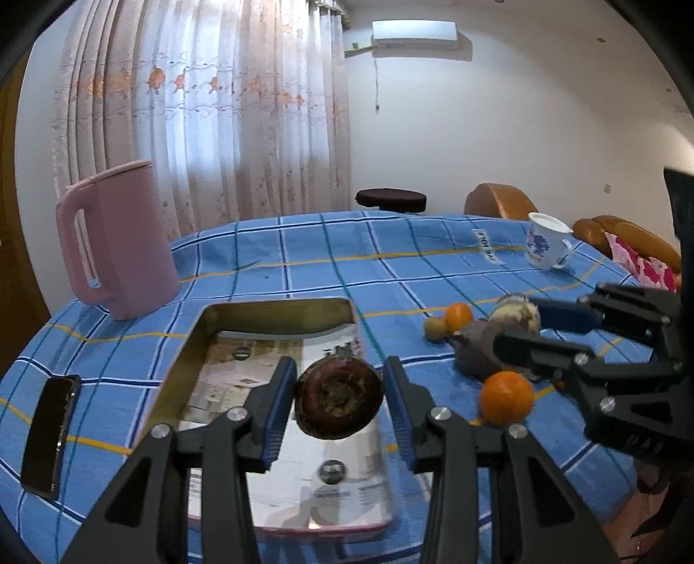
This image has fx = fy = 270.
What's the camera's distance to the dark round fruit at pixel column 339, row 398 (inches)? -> That's 4.3 in.
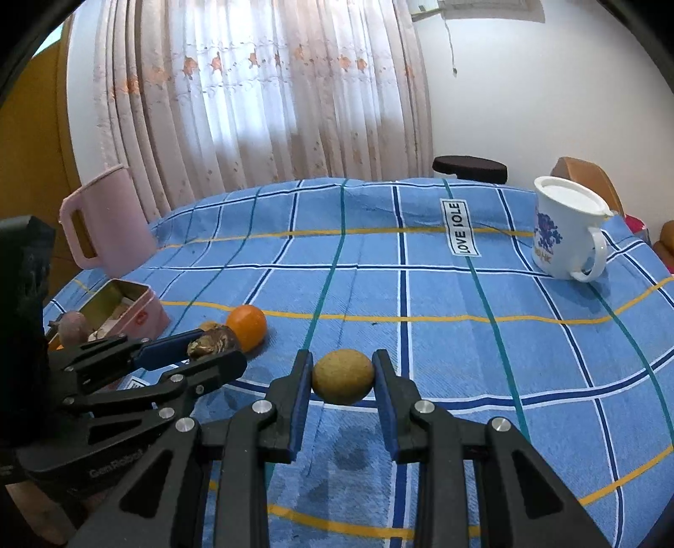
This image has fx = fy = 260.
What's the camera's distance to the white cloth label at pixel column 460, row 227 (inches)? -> That's 11.9 in.
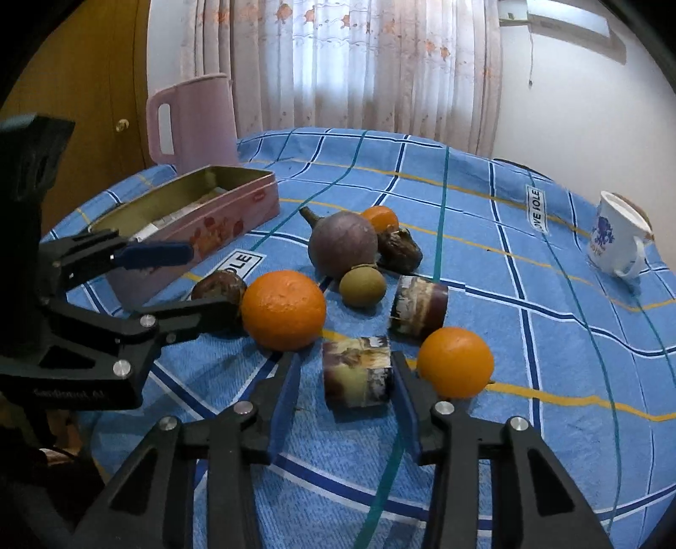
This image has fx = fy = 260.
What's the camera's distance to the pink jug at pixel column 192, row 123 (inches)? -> That's 14.0 in.
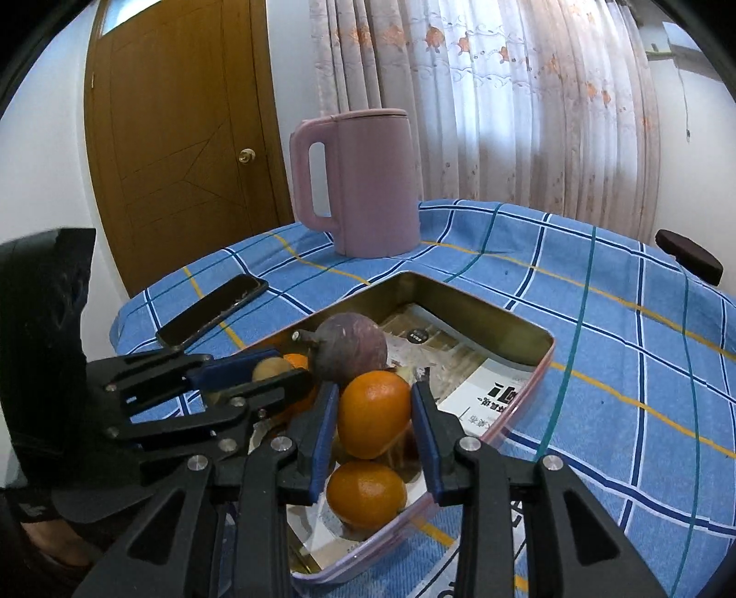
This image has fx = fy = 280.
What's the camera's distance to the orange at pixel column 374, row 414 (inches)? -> That's 4.2 in.
